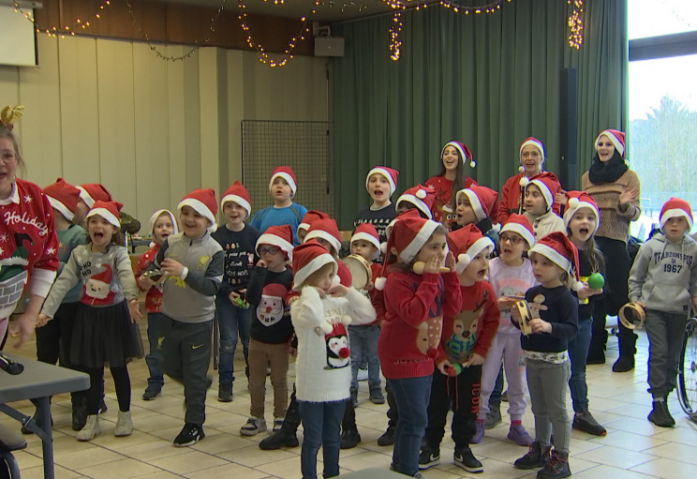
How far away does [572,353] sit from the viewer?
4.32 m

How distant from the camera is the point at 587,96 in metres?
7.63

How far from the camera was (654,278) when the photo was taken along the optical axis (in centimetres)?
459

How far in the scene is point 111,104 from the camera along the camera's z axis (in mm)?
8930

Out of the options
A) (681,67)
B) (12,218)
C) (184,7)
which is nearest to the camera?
(12,218)

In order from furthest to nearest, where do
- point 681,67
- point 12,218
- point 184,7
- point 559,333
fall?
point 184,7, point 681,67, point 559,333, point 12,218

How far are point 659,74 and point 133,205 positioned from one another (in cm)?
549

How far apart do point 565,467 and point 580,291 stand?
0.78 metres

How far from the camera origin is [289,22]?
9969mm

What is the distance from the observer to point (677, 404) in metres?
4.88

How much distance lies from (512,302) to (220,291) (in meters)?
1.88

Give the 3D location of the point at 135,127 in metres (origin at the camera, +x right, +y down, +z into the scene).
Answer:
(-2.31, -1.21, 9.12)

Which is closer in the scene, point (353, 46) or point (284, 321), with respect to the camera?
point (284, 321)

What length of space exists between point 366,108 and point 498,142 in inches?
79.7

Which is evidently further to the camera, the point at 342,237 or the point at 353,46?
the point at 353,46

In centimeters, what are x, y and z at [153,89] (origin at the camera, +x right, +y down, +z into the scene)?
(-213, -164, 919)

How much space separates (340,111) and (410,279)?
282 inches

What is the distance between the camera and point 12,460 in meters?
2.22

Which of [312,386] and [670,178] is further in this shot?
[670,178]

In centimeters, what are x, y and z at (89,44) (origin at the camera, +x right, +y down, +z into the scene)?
(-268, -202, 871)

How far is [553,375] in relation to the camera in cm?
362

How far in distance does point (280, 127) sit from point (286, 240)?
6056 millimetres

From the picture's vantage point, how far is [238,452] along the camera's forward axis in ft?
13.3
